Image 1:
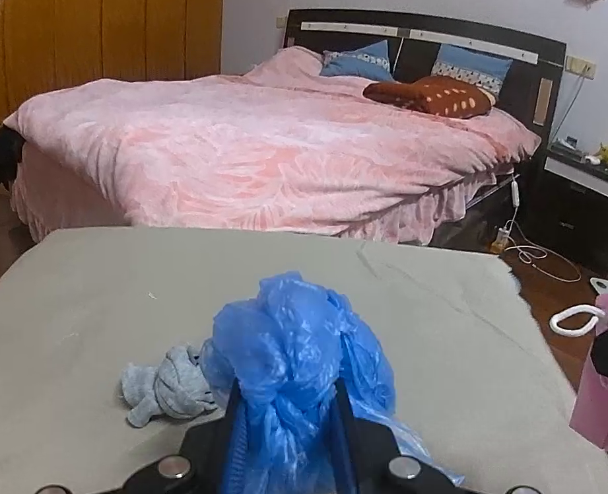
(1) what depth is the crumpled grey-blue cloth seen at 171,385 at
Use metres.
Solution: 0.220 meters.
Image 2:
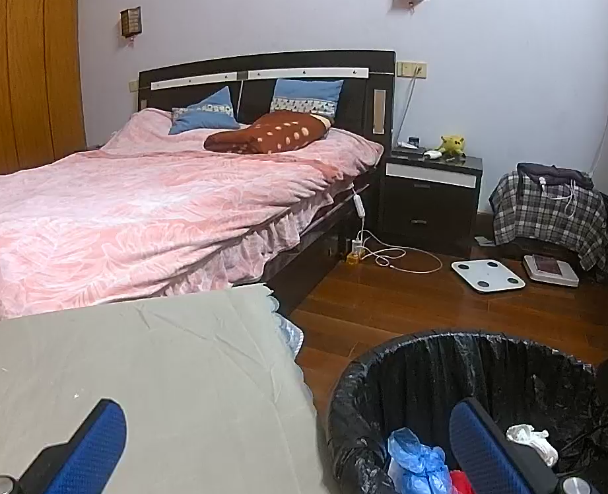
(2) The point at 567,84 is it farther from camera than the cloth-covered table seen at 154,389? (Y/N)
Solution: Y.
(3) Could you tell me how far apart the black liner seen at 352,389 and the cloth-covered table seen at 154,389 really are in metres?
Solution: 0.217 meters.
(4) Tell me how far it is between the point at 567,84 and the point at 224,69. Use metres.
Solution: 2.134 meters.
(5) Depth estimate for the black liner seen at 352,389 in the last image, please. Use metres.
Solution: 0.379 meters.
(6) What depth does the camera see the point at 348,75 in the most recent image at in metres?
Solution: 2.204 meters.
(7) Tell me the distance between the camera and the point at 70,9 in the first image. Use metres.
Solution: 2.235 meters.
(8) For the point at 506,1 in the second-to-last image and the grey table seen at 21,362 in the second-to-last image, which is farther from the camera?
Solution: The point at 506,1 in the second-to-last image.
